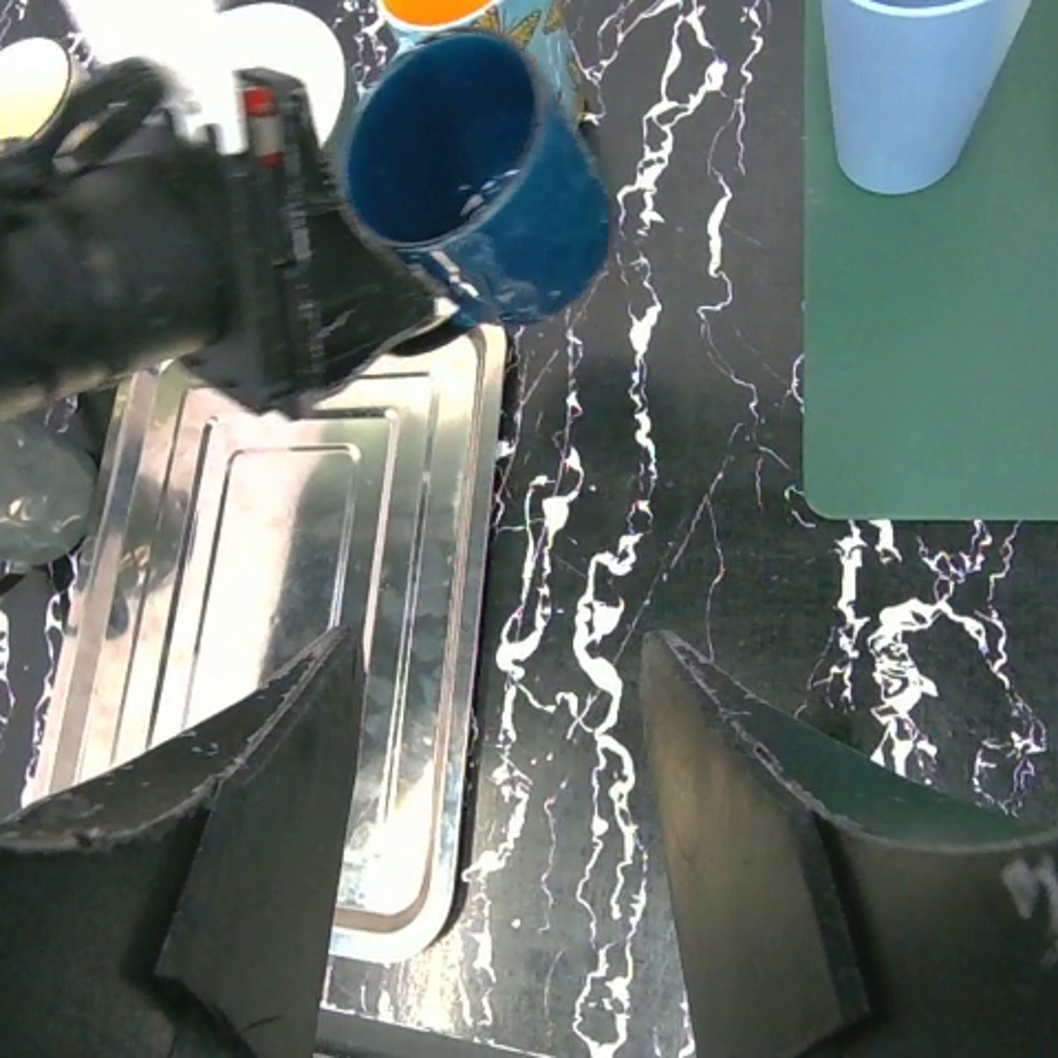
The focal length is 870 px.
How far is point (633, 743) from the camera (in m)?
0.41
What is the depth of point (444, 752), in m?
0.43
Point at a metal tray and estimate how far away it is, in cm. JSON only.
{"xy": [250, 534], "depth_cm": 50.0}
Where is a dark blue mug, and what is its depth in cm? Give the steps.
Pixel: (470, 175)
Edges: (389, 66), (568, 304)
Apparent size = sqrt((568 - 389)^2 + (304 - 66)^2) = 298 px
True size ≈ 11.3 cm
Distance = focal length * true size / apparent size = 870 * 11.3 / 298 = 33.0 cm
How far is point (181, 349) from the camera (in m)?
0.25
